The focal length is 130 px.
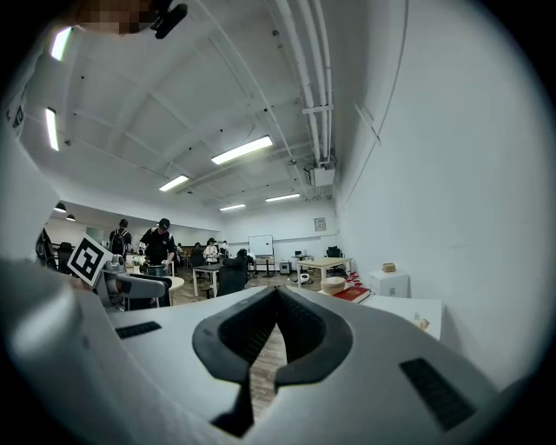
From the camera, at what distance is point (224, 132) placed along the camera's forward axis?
2.591 meters

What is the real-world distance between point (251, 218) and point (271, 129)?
4.385 meters

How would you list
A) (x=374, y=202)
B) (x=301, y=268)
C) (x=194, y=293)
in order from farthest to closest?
1. (x=301, y=268)
2. (x=194, y=293)
3. (x=374, y=202)

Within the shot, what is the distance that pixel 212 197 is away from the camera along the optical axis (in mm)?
5317

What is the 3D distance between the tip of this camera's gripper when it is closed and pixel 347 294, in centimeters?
99.7

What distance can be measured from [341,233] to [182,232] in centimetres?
700.2

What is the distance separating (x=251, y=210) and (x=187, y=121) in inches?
186.56

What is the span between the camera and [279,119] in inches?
95.17

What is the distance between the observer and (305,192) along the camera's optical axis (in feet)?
16.361

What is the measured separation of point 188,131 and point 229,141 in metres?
0.996

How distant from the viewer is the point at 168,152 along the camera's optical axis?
277.2 centimetres

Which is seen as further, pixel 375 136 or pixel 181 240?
pixel 181 240

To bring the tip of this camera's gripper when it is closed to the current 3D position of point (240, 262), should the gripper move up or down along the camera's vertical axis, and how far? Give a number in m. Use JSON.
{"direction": "down", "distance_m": 0.680}

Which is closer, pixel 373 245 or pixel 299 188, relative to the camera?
pixel 373 245

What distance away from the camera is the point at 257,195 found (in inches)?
219.47

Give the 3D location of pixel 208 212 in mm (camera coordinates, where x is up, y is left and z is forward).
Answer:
(356, 3290, 6062)

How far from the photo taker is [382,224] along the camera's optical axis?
1.329 meters

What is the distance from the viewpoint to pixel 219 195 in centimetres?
556.2

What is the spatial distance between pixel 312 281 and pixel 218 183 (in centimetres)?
469.7

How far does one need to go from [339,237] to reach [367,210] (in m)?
3.502

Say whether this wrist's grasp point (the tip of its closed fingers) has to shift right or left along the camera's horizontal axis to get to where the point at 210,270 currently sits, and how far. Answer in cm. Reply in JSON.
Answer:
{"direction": "left", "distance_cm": 142.3}

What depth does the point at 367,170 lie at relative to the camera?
5.002 feet

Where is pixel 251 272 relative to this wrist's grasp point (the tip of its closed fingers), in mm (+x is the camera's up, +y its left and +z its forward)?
(-2220, 1053, 5311)

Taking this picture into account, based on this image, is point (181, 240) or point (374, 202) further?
point (181, 240)

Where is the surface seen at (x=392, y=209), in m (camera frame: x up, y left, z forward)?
(0.100, -1.170, 1.077)

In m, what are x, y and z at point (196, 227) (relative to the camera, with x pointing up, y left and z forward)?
(-0.346, 3.645, 5.541)

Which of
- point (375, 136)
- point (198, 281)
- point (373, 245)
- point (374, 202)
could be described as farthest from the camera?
point (198, 281)
